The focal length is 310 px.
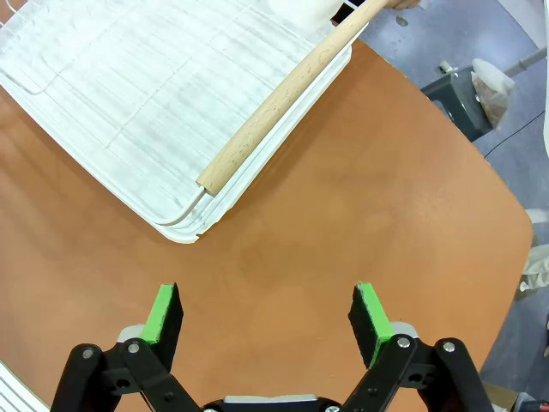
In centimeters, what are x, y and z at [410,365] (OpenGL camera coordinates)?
(4.6, -5.2, -9.0)

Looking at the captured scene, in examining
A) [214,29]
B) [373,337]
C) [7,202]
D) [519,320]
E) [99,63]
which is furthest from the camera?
[519,320]

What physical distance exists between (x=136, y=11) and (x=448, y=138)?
450mm

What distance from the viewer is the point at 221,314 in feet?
0.970

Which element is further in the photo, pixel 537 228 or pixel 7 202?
pixel 537 228

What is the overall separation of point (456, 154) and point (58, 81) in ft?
1.719

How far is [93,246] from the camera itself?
27.9cm

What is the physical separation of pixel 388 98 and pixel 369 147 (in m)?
0.079

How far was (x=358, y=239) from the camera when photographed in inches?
13.04

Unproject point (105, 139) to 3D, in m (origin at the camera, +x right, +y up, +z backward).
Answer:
(-0.180, 0.077, -0.292)

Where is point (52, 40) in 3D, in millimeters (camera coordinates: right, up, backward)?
(-294, 226, -290)

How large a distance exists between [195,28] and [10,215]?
1.021 feet

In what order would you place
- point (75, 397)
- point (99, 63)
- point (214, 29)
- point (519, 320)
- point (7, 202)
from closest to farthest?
point (75, 397) → point (7, 202) → point (99, 63) → point (214, 29) → point (519, 320)

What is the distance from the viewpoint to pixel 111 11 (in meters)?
0.309

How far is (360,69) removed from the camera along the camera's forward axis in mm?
361

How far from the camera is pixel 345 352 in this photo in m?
0.314

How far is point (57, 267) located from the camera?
10.52 inches

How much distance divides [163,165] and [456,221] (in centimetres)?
36.2

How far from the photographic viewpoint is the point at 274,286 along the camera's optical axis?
309 mm

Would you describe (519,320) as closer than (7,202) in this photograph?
No

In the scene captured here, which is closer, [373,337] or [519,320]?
[373,337]

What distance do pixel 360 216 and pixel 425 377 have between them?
0.826 feet

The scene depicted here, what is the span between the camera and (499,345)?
1151 millimetres
